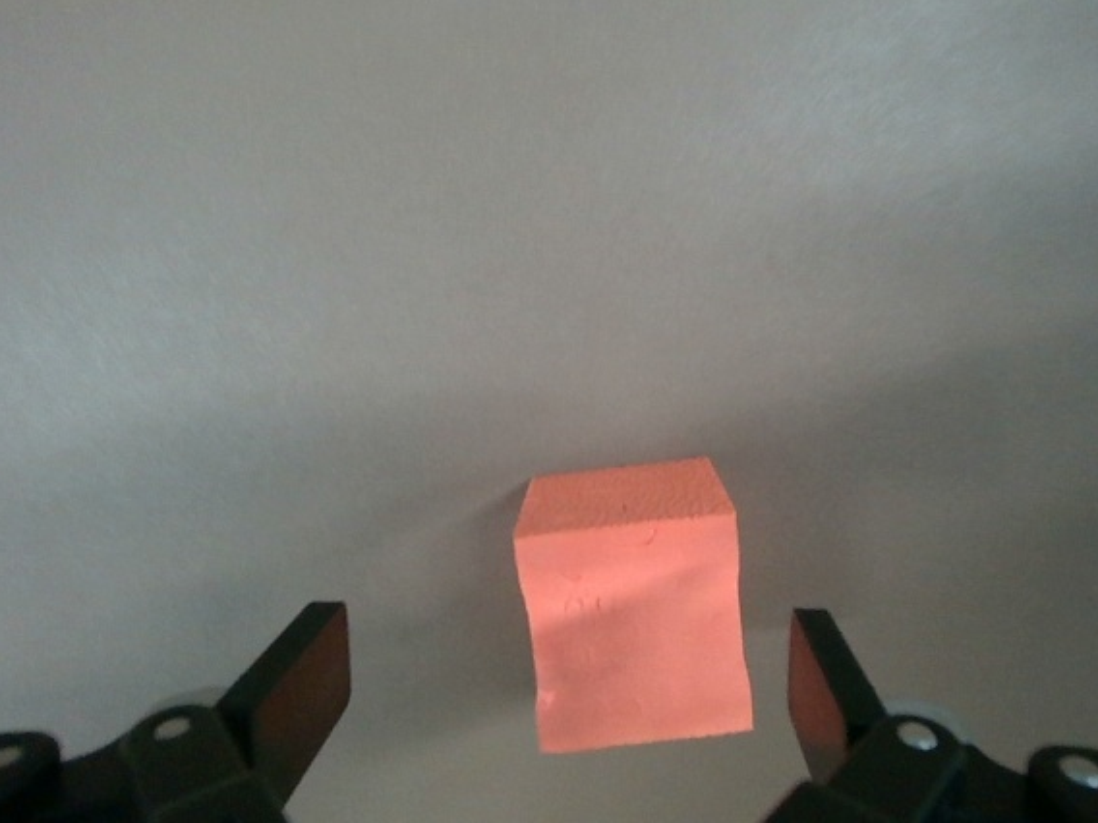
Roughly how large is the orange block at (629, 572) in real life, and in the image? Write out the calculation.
Physical span ≈ 7.9 cm
Opposite edges: (617, 468), (649, 743)
Span in the image = √((649 − 617)² + (743 − 468)²) = 277 px
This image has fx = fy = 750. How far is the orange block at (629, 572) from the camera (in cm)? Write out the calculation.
Depth = focal length × physical span / span in the image = 750 × 7.9 / 277 = 21.4 cm
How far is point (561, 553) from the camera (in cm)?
19.3
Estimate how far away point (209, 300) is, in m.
0.239
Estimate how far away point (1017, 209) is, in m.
0.239
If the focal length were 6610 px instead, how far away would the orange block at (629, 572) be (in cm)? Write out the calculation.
Depth = focal length × physical span / span in the image = 6610 × 7.9 / 277 = 188.5 cm
